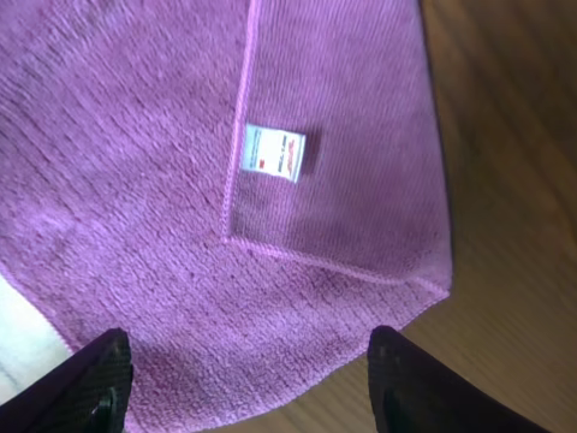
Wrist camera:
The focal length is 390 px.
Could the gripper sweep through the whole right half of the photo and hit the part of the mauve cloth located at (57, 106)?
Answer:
no
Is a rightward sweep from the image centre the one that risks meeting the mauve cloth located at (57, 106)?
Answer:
no
